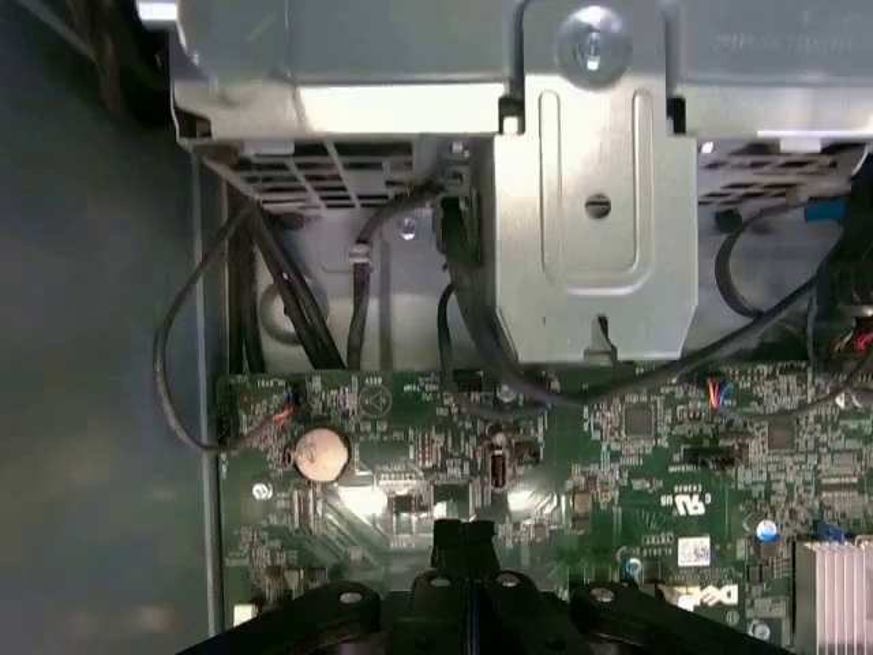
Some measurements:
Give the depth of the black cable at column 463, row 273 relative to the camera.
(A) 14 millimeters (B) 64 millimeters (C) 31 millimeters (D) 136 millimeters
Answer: D
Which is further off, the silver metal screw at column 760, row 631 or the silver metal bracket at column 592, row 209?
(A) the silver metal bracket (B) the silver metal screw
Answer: B
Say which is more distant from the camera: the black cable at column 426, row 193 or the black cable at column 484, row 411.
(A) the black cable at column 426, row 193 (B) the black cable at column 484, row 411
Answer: B
